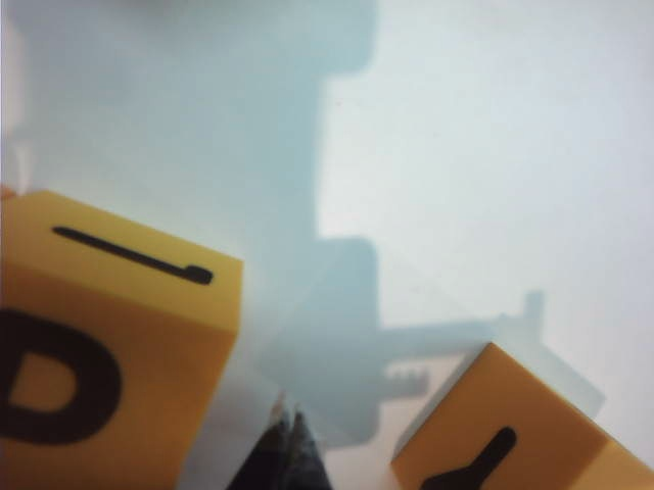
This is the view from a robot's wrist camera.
Q1. From the camera, how far is the spot at (468, 123)?
A1. Roughly 128 mm

Q2. Find the depth of the spot at (13, 423).
A2. Roughly 72 mm

Q3. What's the camera depth reading for the spot at (345, 39)?
A3. Roughly 117 mm

Q4. In this image, which is closer: the spot at (441, 170) or the spot at (574, 364)?
A4. The spot at (441, 170)

Q5. Who is nearer to the camera, the spot at (197, 104) or the spot at (640, 167)?
A5. The spot at (197, 104)

Q6. how far apart the spot at (345, 39) and the spot at (468, 123)
A6. Roughly 40 mm

Q7. The spot at (13, 423) is how far from the spot at (197, 104)?
A7. Roughly 77 mm

